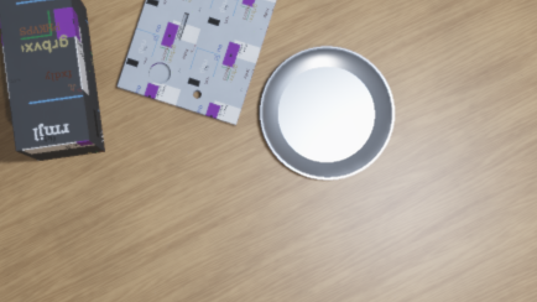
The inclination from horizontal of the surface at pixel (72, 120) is 0°.
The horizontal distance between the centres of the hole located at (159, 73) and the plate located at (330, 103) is 0.173 metres.
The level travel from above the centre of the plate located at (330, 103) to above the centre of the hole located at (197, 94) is 0.132 metres.
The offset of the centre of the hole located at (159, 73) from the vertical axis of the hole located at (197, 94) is 0.043 metres.
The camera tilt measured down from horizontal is 84°.
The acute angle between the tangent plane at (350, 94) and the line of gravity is 90°.
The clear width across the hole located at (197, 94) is 0.009 metres.
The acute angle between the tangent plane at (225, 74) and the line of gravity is 90°.
